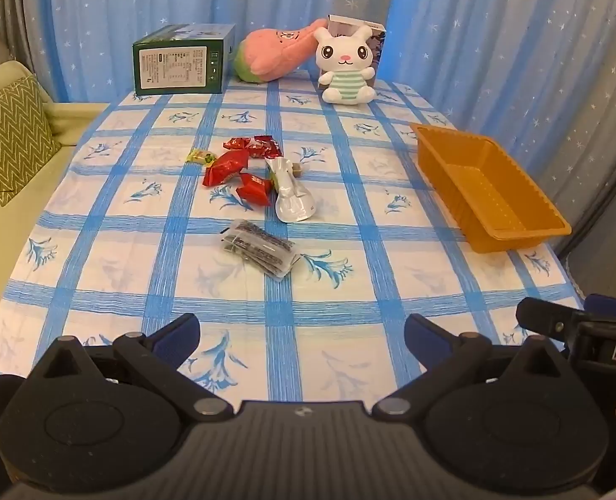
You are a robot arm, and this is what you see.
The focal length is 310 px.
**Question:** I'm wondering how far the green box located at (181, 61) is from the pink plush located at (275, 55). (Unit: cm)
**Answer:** Straight line: 21.6 centimetres.

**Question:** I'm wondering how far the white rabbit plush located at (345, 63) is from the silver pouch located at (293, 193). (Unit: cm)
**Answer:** Straight line: 38.8 centimetres.

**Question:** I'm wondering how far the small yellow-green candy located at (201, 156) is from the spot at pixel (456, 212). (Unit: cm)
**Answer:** Straight line: 39.3 centimetres.

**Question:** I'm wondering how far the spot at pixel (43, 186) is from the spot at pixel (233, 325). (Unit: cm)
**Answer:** Straight line: 106.8 centimetres.

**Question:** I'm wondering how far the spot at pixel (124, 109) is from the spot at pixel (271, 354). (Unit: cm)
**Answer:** Straight line: 58.6 centimetres.

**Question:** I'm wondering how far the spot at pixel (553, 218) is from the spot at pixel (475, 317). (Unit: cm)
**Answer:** Straight line: 26.6 centimetres.

